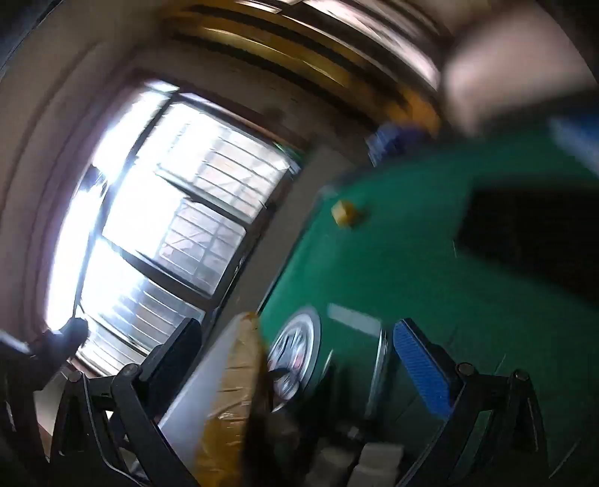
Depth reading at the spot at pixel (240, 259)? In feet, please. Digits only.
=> 4.8
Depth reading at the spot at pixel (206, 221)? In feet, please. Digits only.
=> 5.1
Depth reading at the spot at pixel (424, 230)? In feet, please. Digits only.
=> 0.7
